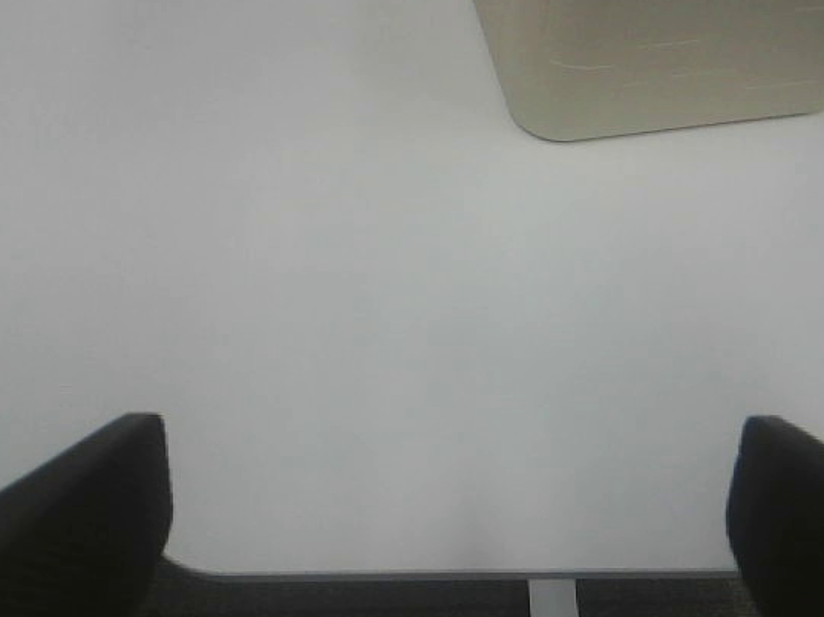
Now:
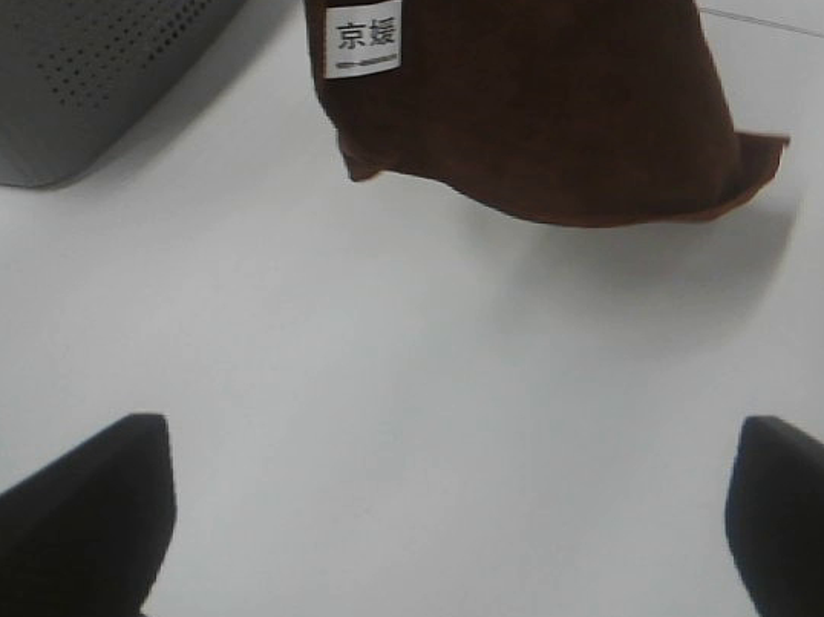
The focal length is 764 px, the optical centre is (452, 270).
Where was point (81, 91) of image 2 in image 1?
out of view
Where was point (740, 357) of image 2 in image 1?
[392, 132]
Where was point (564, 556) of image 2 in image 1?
[271, 315]
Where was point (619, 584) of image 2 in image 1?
[323, 320]
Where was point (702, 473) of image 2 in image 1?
[376, 223]
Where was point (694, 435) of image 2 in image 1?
[365, 198]
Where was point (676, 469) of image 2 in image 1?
[354, 225]
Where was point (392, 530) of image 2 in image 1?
[101, 342]
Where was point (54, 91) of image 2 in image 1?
out of view
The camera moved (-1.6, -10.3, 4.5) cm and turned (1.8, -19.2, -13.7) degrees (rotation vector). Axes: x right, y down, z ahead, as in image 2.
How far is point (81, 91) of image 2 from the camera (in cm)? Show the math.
In image 1: out of view, so can't triangulate
Estimated depth ≈ 50.5 cm
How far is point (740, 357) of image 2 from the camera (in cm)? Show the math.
In image 1: (392, 132)
Lens distortion: small
Without the rotation = (392, 132) rotated by (-1.8, 19.2, 13.7) degrees = (683, 173)
Parallax in y = 173 − 357 = -184 px
Pixels from centre = 173 − 270 = -97 px
Depth = (focal length × move down − pixels from centre × move ahead) / parallax = (764 × (-10.3) − (-97) × 4.5) / (-184) = (-7869.2 − (-436.5)) / (-184) = -7432.7 / (-184) = 40.4 cm
